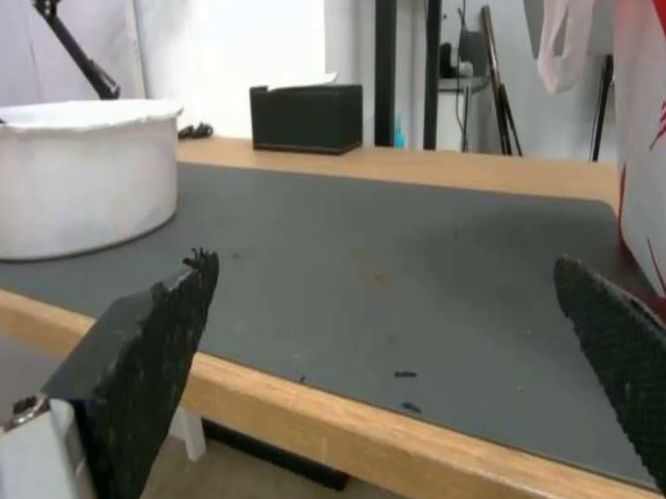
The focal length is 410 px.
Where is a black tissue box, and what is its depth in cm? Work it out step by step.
Pixel: (316, 119)
Opposite edges: (251, 121), (361, 119)
Span in pixels = sqrt((361 - 251)**2 + (121 - 119)**2) = 110 px
True span ~ 22.6 cm
Depth = focal length * true span / span in pixels = 410 * 22.6 / 110 = 84.2 cm
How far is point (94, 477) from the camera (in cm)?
7.7
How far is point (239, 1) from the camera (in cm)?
91.3
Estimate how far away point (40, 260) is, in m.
0.407
